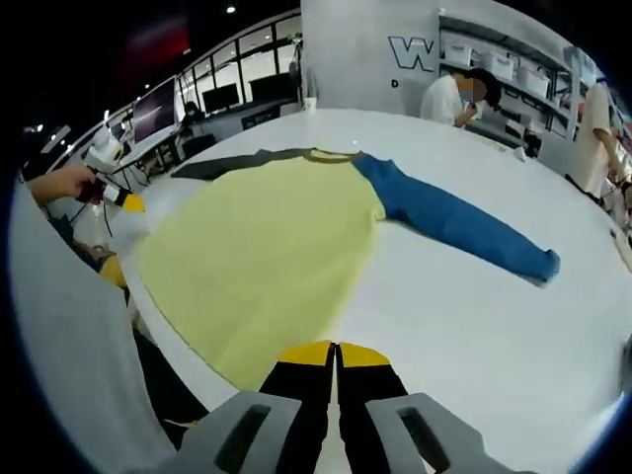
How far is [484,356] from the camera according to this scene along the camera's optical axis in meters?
0.158

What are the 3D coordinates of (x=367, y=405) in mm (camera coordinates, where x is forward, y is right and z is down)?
(52, 14, 52)

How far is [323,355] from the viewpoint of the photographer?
9.0 centimetres

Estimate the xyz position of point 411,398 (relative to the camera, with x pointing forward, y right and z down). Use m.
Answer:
(0.055, 0.031, 0.054)

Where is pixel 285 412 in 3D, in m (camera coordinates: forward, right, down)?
(0.050, -0.012, 0.052)

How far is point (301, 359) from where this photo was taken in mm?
86

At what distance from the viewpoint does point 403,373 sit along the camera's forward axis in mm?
166

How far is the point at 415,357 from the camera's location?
0.177 meters

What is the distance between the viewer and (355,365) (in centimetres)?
8.0

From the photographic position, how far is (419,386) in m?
0.153

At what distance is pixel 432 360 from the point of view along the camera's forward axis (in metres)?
0.171

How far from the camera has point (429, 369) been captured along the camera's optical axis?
164mm
